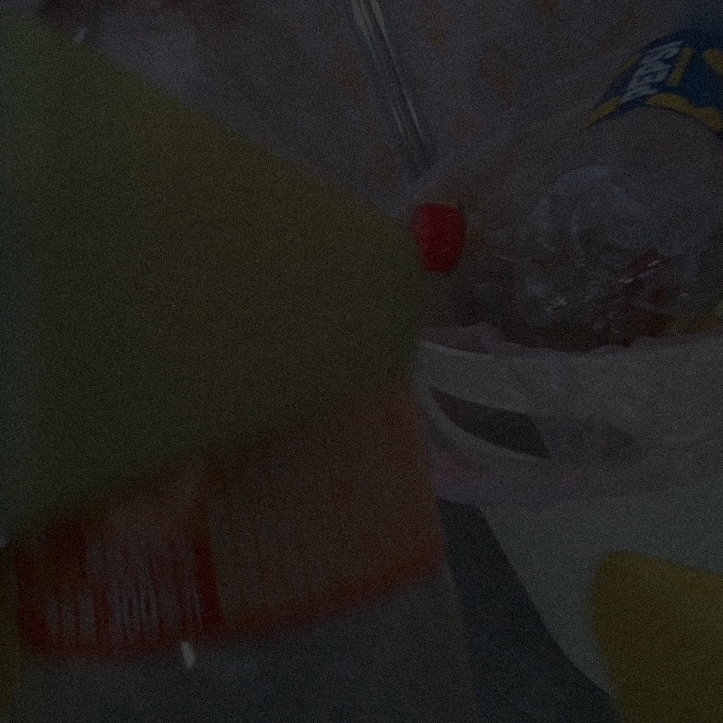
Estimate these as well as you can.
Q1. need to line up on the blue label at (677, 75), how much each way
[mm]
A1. 128 right, 72 up

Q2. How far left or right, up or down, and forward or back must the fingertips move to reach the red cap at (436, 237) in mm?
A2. 52 right, 8 up, 183 forward

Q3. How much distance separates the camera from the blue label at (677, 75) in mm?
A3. 206

